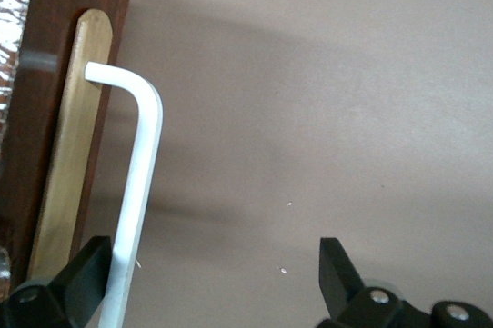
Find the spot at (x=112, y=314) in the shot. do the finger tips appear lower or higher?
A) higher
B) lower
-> A
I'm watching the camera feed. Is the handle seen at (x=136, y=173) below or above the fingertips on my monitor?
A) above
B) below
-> A
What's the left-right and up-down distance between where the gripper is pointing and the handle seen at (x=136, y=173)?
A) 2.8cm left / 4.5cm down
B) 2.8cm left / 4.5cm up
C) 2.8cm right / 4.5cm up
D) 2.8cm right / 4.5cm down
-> B
